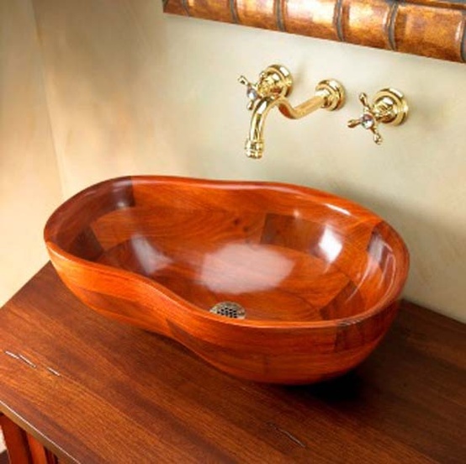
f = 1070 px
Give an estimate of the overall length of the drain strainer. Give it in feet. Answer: 0.2
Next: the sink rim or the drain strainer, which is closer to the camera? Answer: sink rim
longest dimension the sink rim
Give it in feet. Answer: 1.7
